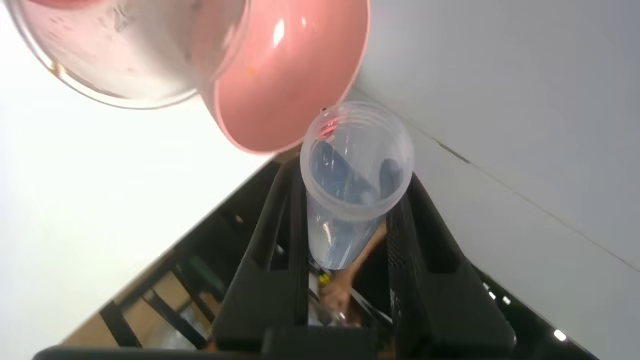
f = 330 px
Depth ordering question: pixel (21, 170) in front of pixel (171, 118) relative to the camera? Return a boolean. true
what depth is pixel (376, 97) at
Answer in a sentence. In this image, the depth of pixel (376, 97) is roughly 453 mm.
Is pixel (365, 81) less than 860 mm away from where the picture was taken? Return a boolean. true
Judge whether pixel (474, 311) lies more than 130 mm away from the camera. Return a boolean. false
Pixel (365, 81) is how far from pixel (474, 311)? Answer in a sentence. From pixel (474, 311) to pixel (365, 81) it is 412 mm.
Of the two, pixel (261, 265) and pixel (34, 102), which is closest to the camera? Answer in a sentence. Pixel (261, 265) and pixel (34, 102) differ in depth, and the closer of them is pixel (261, 265).
